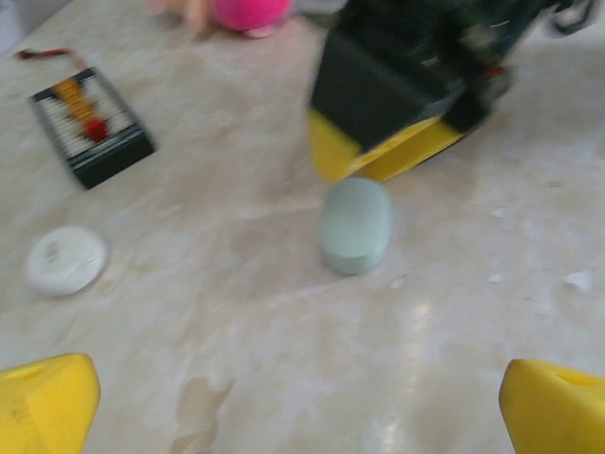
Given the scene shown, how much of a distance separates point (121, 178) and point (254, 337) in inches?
7.13

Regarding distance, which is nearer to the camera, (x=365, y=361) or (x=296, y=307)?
(x=365, y=361)

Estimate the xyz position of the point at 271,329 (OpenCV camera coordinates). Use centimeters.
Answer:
(-1.7, 5.8, 22.7)

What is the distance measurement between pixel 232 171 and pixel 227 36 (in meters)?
0.204

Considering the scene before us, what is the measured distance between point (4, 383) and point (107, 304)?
19.1 cm

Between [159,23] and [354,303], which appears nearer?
[354,303]

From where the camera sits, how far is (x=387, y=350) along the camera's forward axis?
0.212 meters

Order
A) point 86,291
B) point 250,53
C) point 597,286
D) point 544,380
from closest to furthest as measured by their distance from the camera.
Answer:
point 544,380
point 597,286
point 86,291
point 250,53

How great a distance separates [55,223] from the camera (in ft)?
0.983

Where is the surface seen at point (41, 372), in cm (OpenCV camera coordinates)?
(-5.3, 2.9, 8.0)

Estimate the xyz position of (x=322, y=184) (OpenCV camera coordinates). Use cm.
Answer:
(1.4, -3.0, 28.7)

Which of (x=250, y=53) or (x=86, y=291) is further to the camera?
(x=250, y=53)

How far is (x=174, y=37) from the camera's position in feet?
1.463

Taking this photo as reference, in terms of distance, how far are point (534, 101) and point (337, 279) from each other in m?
0.210

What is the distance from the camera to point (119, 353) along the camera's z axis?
0.230 meters

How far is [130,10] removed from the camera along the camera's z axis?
0.505 meters

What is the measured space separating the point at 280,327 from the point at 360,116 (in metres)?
0.122

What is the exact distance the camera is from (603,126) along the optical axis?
282 mm

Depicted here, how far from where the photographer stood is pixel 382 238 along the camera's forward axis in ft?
0.757

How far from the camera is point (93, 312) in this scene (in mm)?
249

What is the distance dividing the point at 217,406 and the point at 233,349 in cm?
3.0

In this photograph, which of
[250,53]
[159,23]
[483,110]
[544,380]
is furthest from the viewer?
[159,23]

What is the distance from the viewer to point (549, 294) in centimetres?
21.7
